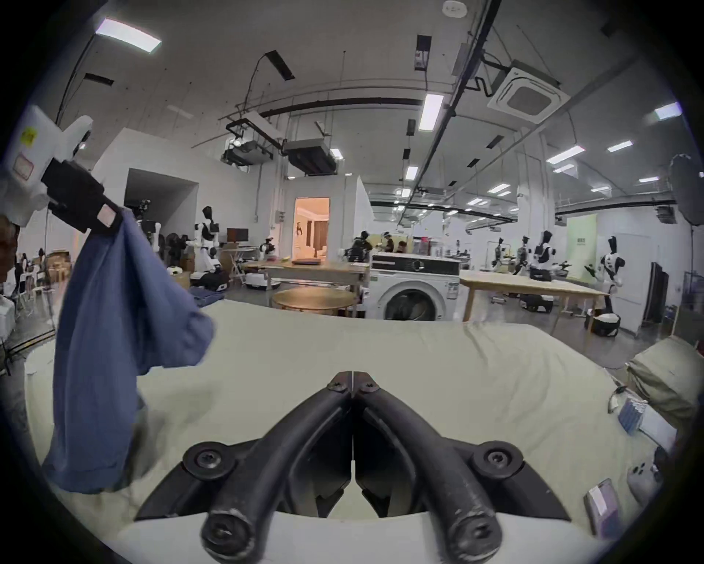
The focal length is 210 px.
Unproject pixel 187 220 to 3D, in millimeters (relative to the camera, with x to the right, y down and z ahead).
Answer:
(-3907, -1466, 3815)

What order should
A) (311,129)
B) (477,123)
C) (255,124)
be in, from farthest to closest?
(311,129) → (477,123) → (255,124)

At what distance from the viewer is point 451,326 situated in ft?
2.721

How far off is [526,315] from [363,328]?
3.607 meters

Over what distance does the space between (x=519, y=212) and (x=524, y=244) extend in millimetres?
1817

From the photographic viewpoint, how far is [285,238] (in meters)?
6.428

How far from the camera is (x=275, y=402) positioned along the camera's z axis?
1.184ft

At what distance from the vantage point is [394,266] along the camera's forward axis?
4.135 ft

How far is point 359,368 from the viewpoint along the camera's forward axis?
51.6 centimetres

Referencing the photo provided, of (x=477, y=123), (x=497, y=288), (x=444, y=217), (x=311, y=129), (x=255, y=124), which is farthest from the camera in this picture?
(x=444, y=217)

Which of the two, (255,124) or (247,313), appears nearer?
(247,313)

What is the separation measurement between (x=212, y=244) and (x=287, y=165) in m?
4.165

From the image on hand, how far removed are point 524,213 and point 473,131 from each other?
322.3cm

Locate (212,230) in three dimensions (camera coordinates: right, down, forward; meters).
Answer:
(-2.478, -0.916, 3.118)

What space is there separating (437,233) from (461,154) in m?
3.789

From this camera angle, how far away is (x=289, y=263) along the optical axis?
1579mm

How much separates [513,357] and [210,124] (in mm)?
7859

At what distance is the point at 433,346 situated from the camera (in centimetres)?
65.2

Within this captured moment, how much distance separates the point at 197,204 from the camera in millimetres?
3767

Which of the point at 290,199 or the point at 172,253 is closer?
the point at 172,253

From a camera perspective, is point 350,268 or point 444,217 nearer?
point 350,268

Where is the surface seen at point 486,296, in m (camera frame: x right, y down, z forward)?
(3.140, 0.341, 4.219)

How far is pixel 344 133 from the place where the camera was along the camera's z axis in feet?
20.936
